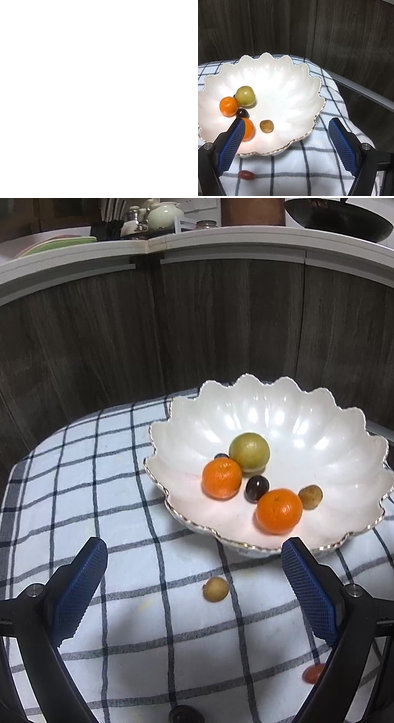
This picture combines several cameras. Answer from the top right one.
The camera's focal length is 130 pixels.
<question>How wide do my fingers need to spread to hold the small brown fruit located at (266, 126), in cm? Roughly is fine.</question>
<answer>About 3cm.</answer>
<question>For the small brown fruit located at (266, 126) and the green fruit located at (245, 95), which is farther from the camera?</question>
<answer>The green fruit.</answer>
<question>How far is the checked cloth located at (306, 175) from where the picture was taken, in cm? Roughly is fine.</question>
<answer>About 19cm.</answer>
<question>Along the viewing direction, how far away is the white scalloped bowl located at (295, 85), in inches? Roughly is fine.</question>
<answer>About 13in.</answer>
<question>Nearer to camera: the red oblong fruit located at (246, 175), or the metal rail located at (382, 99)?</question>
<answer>The red oblong fruit.</answer>
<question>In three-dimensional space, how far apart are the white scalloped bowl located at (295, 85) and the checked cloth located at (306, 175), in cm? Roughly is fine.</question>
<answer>About 21cm.</answer>
